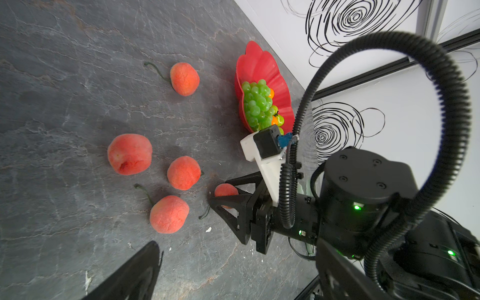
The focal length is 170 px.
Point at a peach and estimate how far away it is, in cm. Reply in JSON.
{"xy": [225, 190], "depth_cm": 26.8}
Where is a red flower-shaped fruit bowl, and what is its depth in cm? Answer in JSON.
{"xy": [255, 59], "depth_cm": 40.7}
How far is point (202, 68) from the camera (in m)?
0.314
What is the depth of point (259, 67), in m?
0.431
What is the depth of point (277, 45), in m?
0.620
